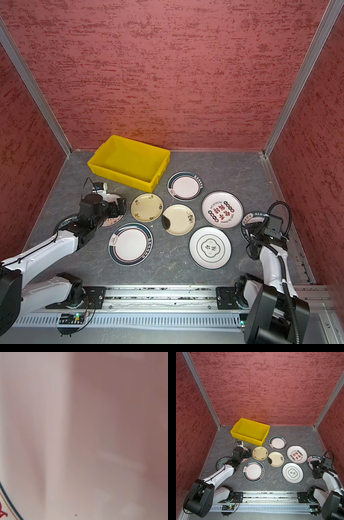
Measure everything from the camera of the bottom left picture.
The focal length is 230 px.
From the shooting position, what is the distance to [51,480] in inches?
4.91

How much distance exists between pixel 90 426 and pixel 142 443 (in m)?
0.026

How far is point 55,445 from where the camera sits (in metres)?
0.120

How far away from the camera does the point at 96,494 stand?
10.8cm

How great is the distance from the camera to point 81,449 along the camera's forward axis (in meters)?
0.111

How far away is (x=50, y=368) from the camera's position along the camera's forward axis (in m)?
0.115

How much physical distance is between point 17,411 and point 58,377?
3.3 cm

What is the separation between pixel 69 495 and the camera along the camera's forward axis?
4.66 inches

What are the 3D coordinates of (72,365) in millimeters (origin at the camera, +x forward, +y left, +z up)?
(108, 4, 28)

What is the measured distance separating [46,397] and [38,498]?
5.2 cm

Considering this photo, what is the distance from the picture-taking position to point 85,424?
4.25 inches

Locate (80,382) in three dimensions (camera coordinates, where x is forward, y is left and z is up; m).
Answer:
(0.107, 0.001, 0.021)

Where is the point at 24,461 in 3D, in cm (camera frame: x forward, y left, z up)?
(13.4, 3.2, -1.4)

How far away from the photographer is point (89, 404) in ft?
0.346

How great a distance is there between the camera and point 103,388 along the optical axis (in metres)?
0.101

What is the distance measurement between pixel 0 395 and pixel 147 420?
0.085m
